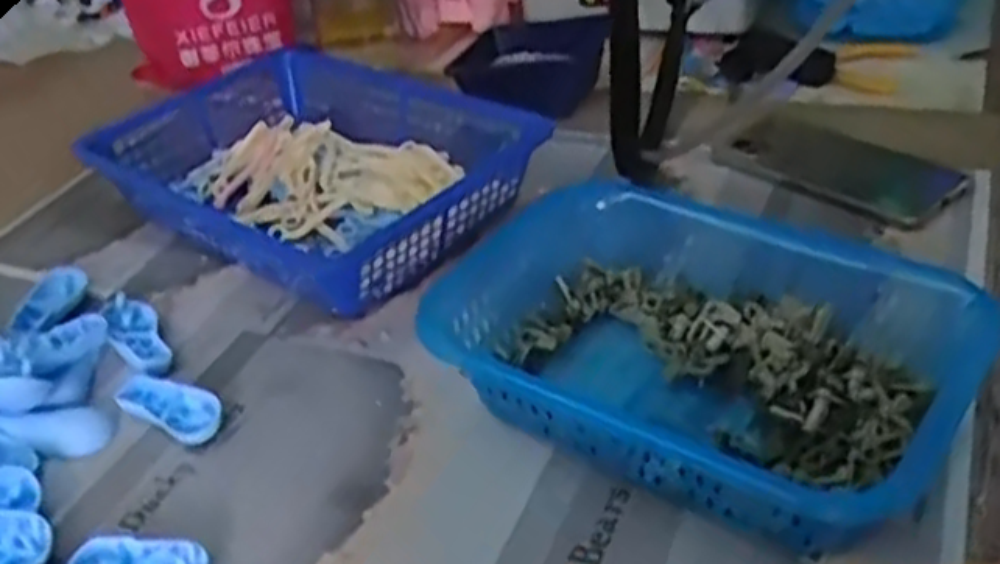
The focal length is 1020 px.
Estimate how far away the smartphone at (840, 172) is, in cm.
72.4
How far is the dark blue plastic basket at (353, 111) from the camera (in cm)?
72.5
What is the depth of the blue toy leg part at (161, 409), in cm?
56.6
